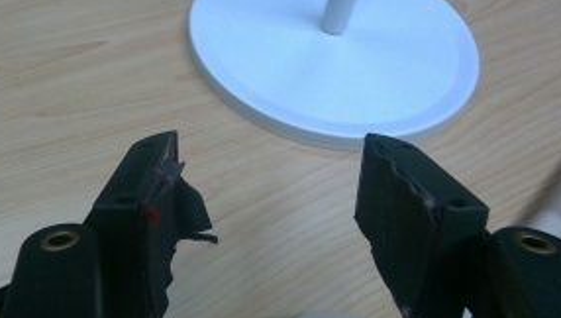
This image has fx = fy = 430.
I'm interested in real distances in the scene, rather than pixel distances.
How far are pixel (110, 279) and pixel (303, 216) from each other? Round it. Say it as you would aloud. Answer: seven inches
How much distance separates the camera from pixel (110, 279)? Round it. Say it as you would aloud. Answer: three inches
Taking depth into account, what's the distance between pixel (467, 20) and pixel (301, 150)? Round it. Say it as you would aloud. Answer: eight inches
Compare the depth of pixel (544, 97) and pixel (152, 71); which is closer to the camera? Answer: pixel (152, 71)
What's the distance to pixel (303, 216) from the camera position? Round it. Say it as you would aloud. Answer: nine inches
